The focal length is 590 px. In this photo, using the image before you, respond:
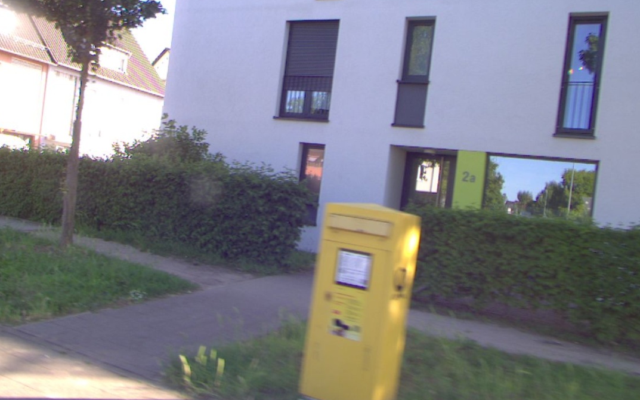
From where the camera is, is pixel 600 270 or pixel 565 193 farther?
pixel 565 193

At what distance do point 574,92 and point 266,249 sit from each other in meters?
7.69

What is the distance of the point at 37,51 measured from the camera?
106 ft

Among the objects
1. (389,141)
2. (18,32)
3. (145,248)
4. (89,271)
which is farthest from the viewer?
(18,32)

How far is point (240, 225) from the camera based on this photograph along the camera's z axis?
9.65m

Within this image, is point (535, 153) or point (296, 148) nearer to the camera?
point (535, 153)

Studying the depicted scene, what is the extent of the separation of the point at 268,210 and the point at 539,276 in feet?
13.2

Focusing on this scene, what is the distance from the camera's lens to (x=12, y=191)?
494 inches

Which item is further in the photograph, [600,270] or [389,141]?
[389,141]

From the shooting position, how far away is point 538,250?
7.74 m

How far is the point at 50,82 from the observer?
109 feet

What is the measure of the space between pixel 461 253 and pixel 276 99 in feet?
24.9

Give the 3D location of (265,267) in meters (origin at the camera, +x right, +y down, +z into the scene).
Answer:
(-0.91, 1.05, 9.50)

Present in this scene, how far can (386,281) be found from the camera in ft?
11.6

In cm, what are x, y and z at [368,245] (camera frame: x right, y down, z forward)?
(29, 27, 361)

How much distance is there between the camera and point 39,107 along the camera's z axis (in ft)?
108

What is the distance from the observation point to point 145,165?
10789 millimetres

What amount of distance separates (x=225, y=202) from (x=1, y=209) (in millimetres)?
6375

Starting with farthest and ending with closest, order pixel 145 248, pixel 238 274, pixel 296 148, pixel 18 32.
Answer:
pixel 18 32, pixel 296 148, pixel 145 248, pixel 238 274

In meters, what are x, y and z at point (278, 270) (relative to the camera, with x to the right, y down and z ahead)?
(-0.66, 1.07, 9.27)

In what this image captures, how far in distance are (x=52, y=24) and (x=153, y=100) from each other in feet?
115

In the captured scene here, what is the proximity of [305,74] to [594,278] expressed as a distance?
8766mm

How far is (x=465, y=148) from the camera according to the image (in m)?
12.5
